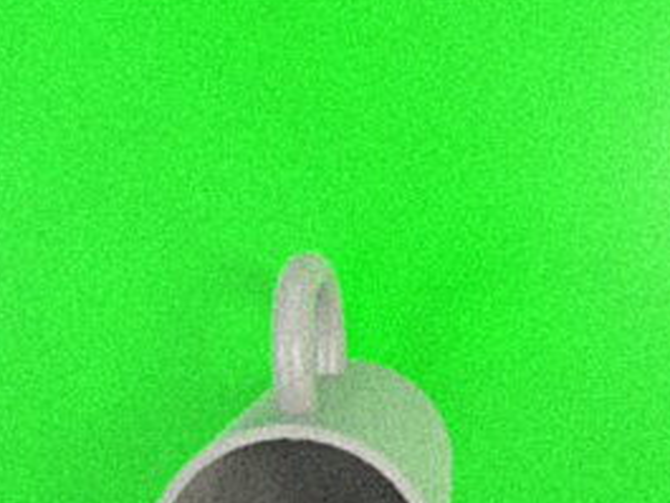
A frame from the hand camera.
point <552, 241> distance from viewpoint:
29.0 centimeters
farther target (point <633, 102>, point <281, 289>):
point <633, 102>
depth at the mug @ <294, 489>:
30.2 centimeters
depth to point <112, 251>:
31.0 centimeters
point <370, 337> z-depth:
30.0 centimeters
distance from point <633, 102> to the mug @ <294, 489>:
16.1 centimeters
